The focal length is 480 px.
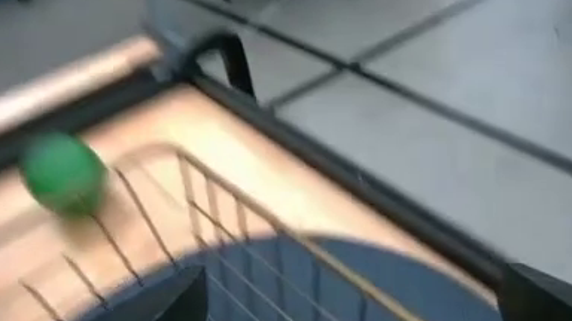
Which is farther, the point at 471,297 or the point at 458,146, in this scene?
the point at 458,146

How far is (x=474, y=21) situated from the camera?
248.6 centimetres

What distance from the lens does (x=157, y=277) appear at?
1.239 ft

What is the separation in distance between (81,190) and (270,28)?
96.99 inches

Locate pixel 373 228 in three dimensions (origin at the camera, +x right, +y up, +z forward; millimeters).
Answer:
(71, -55, 384)

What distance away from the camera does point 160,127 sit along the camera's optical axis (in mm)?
554

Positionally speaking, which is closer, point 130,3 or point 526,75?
point 526,75

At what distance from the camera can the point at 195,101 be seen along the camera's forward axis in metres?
0.58

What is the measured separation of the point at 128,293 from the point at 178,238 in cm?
6.2

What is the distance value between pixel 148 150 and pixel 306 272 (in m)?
0.25

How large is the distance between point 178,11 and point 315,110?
157.6 cm

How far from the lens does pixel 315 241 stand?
38.0cm

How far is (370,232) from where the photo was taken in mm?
380

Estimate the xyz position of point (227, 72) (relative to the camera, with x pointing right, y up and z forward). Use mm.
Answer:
(-74, 112, 630)

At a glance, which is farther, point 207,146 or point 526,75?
point 526,75

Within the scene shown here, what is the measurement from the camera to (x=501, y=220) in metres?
1.44

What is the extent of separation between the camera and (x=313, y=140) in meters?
0.46

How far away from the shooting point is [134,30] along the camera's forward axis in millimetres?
3045

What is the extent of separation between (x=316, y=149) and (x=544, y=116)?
1.65 metres

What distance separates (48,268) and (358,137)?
5.108 ft

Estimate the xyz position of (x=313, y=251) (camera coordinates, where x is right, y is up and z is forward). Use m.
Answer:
(0.012, -0.041, 0.210)

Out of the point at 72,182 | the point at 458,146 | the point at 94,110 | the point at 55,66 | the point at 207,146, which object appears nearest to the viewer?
the point at 72,182

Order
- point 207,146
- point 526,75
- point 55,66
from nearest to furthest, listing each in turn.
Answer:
1. point 207,146
2. point 526,75
3. point 55,66
